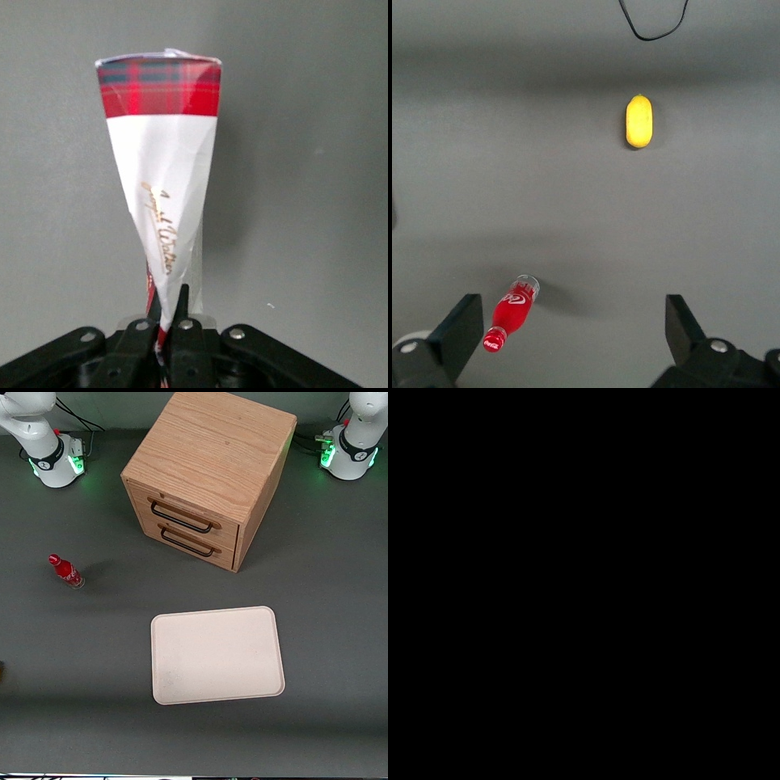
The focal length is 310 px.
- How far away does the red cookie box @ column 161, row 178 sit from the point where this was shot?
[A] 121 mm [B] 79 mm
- A
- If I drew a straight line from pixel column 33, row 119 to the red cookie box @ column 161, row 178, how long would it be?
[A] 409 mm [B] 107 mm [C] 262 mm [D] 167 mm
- C
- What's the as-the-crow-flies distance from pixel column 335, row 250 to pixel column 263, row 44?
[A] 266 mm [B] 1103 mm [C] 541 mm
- A
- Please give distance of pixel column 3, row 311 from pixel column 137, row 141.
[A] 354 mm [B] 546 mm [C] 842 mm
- A
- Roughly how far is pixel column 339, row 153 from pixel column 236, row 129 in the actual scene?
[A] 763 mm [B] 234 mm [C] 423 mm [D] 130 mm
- D
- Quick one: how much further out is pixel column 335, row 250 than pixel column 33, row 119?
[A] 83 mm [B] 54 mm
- A
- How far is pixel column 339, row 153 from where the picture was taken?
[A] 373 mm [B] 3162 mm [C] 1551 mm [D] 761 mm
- A
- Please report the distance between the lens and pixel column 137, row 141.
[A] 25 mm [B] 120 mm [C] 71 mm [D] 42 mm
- B
